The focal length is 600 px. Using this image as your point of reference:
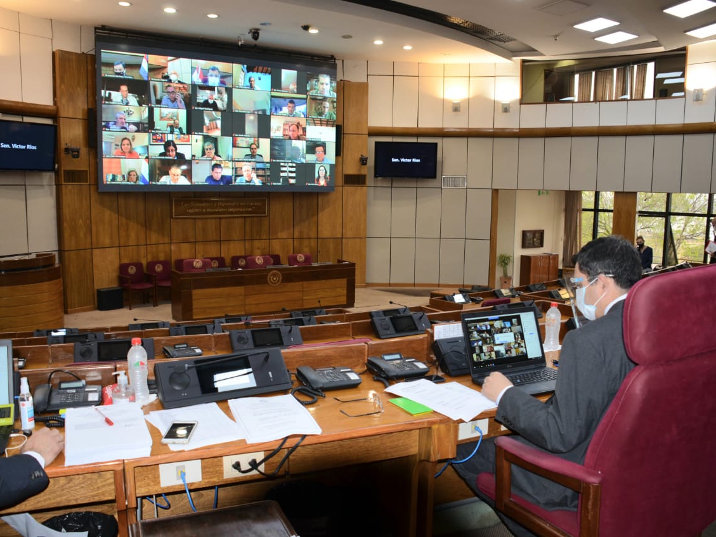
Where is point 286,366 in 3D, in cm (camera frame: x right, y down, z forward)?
(-36, 50, 302)

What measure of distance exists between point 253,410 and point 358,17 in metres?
7.11

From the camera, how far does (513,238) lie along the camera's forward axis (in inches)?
517

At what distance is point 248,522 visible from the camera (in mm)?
1740

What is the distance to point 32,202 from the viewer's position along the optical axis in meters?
8.49

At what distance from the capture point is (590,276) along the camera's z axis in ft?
7.52

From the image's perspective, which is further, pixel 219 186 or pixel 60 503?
pixel 219 186

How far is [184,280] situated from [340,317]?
147 inches

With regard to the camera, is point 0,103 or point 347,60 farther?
point 347,60

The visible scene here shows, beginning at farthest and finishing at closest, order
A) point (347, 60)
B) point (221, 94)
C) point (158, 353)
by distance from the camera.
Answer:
1. point (347, 60)
2. point (221, 94)
3. point (158, 353)

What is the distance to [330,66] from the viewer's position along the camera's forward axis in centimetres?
1044

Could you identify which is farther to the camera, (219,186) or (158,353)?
(219,186)

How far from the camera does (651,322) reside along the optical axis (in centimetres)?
172

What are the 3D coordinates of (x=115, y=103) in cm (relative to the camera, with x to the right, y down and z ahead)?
(-350, -239, 850)

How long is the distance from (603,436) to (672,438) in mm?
230

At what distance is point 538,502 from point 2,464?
70.1 inches

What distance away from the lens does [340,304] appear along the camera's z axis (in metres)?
9.63

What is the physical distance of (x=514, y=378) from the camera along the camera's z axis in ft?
9.75

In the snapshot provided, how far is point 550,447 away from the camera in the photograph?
201cm

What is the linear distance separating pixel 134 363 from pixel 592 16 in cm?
766

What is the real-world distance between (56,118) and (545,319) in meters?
7.55

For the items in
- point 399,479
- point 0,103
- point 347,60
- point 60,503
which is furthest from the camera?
point 347,60

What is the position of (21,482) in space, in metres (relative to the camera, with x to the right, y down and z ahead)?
(-1.03, 0.65, 1.79)
